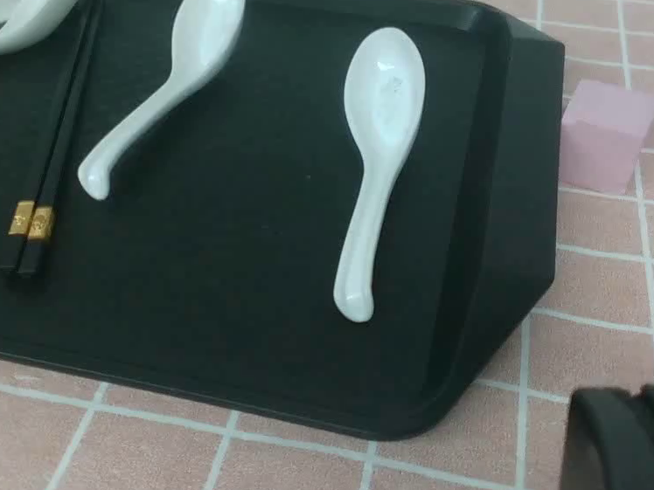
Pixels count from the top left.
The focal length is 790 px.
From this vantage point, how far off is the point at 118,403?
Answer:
27.3 centimetres
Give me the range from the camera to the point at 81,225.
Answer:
33.5 centimetres
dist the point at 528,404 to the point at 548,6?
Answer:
32.2 centimetres
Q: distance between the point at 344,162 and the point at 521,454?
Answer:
16.1 centimetres
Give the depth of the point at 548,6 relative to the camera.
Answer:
51.1 centimetres
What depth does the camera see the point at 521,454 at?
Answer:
26.0 centimetres
